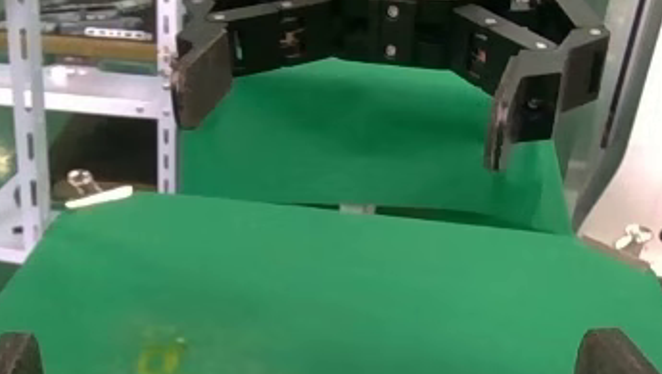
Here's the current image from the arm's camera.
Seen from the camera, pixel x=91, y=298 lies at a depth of 68.3 centimeters.
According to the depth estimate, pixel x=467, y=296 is 74.8 centimeters from the camera.
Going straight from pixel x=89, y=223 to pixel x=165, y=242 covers 8.1 centimeters.
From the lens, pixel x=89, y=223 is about 79.2 centimeters away.
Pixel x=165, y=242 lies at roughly 77.9 centimeters from the camera.
